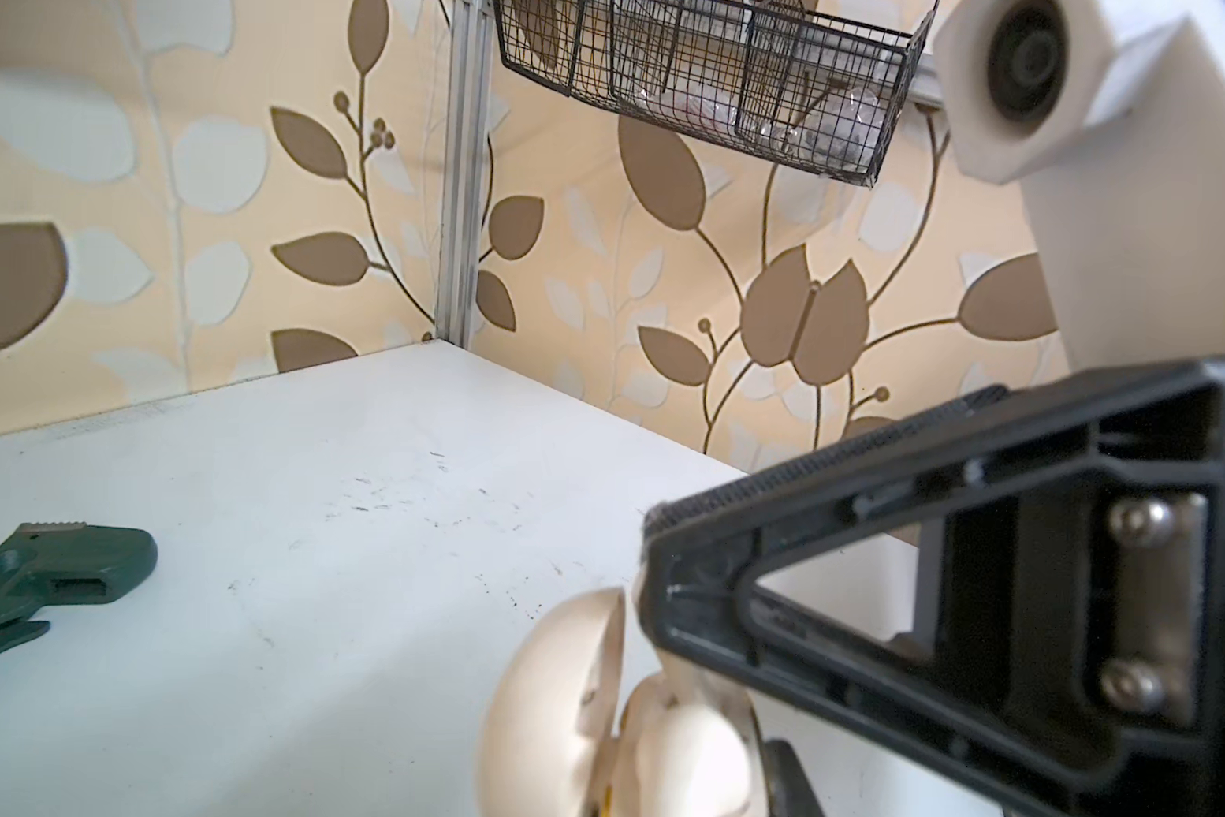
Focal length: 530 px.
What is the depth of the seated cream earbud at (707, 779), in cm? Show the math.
Actual size ≈ 1.5 cm
Opposite edges: (639, 784), (750, 776)
Size in the image = √((750 - 639)² + (784 - 776)²) = 111 px
Distance = focal length × actual size / size in the image = 530 × 1.5 / 111 = 7.2 cm
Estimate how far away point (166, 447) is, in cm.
39.9
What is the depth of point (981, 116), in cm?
10.0
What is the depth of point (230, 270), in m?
0.49
